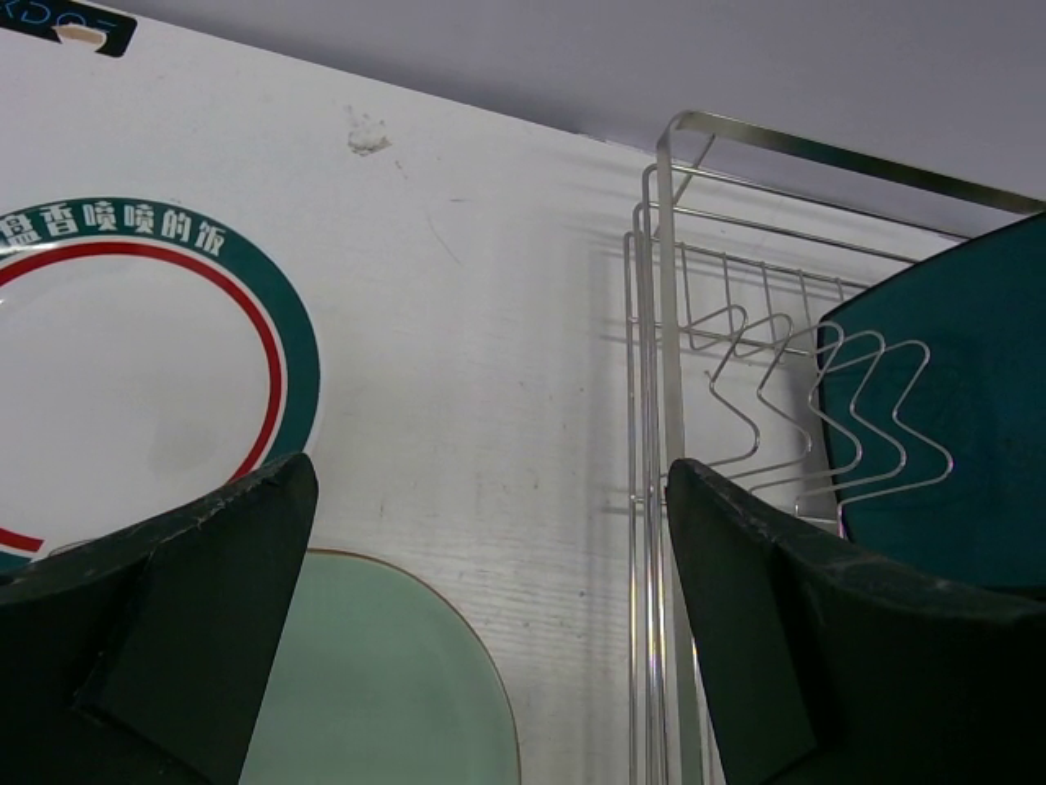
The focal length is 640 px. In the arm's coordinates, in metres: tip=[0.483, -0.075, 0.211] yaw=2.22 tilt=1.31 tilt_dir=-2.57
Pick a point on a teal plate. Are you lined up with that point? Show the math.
Teal plate: at (386, 690)
Where the gripper would land if it went straight down: (399, 576)
Error right in the image ≈ -0.001 m
Error up in the image ≈ -0.049 m
Image right, in the arm's axes = (cos(yaw), sin(yaw)) = (cos(2.22), sin(2.22)) = (-0.605, 0.797)
Image up, in the arm's axes = (-sin(yaw), cos(yaw)) = (-0.797, -0.605)
Move = error right × image right + error up × image up = -0.001 × (-0.605, 0.797) + (-0.049) × (-0.797, -0.605) = (0.040, 0.029) m
Target = tip + move = (0.483, -0.075) + (0.040, 0.029) = (0.523, -0.046) m
Distance to move = √(0.040² + 0.029²) = 0.049 m
Lined up (within 0.02 m)? 0.049 ≥ 0.02, so no
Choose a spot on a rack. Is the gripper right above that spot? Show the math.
Rack: at (739, 262)
Where the gripper would land if it went straight down: (399, 576)
Error right in the image ≈ 0.222 m
Error up in the image ≈ 0.225 m
Image right, in the arm's axes = (cos(yaw), sin(yaw)) = (cos(2.22), sin(2.22)) = (-0.605, 0.797)
Image up, in the arm's axes = (-sin(yaw), cos(yaw)) = (-0.797, -0.605)
Move = error right × image right + error up × image up = 0.222 × (-0.605, 0.797) + 0.225 × (-0.797, -0.605) = (-0.314, 0.041) m
Target = tip + move = (0.483, -0.075) + (-0.314, 0.041) = (0.169, -0.034) m
Distance to move = √((-0.314)² + 0.041²) = 0.317 m
Lined up (within 0.02 m)? 0.317 ≥ 0.02, so no
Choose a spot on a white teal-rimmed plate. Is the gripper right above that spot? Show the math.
White teal-rimmed plate: at (160, 352)
Where the gripper would land if it went straight down: (399, 576)
Error right in the image ≈ -0.127 m
Error up in the image ≈ 0.106 m
Image right, in the arm's axes = (cos(yaw), sin(yaw)) = (cos(2.22), sin(2.22)) = (-0.605, 0.797)
Image up, in the arm's axes = (-sin(yaw), cos(yaw)) = (-0.797, -0.605)
Move = error right × image right + error up × image up = -0.127 × (-0.605, 0.797) + 0.106 × (-0.797, -0.605) = (-0.008, -0.165) m
Target = tip + move = (0.483, -0.075) + (-0.008, -0.165) = (0.475, -0.240) m
Distance to move = √((-0.008)² + (-0.165)²) = 0.165 m
Lined up (within 0.02 m)? 0.165 ≥ 0.02, so no
